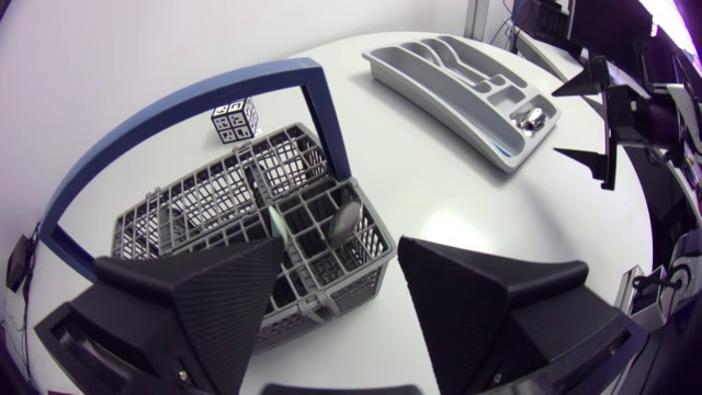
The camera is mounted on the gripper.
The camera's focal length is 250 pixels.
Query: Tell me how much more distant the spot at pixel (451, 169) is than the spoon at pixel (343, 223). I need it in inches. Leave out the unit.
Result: 7.3
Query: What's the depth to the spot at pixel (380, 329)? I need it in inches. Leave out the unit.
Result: 8.2
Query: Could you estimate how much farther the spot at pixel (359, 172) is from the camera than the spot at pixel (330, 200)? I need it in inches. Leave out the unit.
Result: 6.7
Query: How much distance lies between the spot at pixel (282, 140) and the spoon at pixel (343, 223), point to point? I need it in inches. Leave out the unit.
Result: 4.3
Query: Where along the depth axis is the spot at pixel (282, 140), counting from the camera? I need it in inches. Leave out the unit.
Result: 8.4
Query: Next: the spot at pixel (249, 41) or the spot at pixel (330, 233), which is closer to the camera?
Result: spot at pixel (330, 233)
